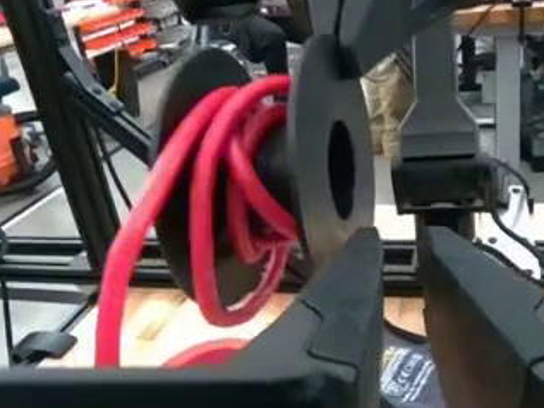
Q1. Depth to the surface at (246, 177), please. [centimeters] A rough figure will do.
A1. 13 centimeters, roughly.

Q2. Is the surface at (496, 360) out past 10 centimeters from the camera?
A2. No.

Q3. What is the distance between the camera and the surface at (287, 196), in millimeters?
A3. I'd estimate 129 millimeters.

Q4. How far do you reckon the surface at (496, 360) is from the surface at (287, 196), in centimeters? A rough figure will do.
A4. Somewhere around 7 centimeters.

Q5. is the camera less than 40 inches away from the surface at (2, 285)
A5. Yes.

